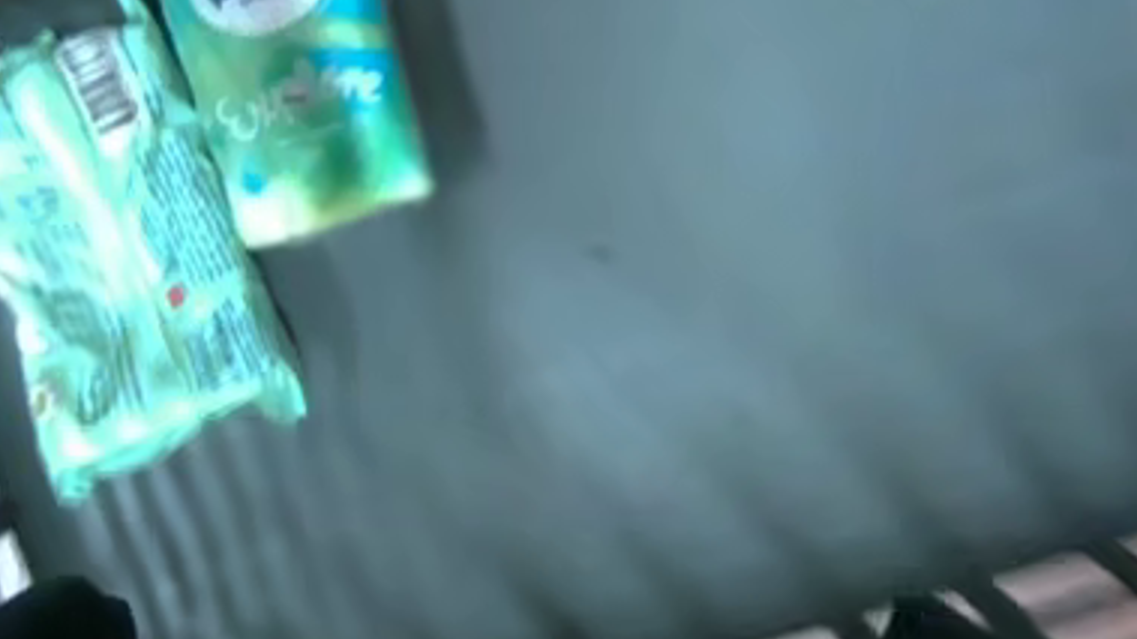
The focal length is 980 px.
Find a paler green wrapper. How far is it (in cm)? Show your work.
Location: (52, 163)
Endpoints: (8, 299), (224, 194)
Span in pixels = √((224 − 8)² + (299 − 194)²) = 240 px
Real span ≈ 6.1 cm
Depth = focal length × real span ÷ span in pixels = 980 × 6.1 ÷ 240 = 24.9 cm
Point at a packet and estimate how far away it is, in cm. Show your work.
Location: (271, 1)
Endpoints: (199, 111), (393, 49)
Span in pixels = √((393 − 199)² + (111 − 49)²) = 204 px
Real span ≈ 5.1 cm
Depth = focal length × real span ÷ span in pixels = 980 × 5.1 ÷ 204 = 24.5 cm
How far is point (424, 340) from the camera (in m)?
0.279
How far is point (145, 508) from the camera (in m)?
0.286
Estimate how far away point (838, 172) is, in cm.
26.9
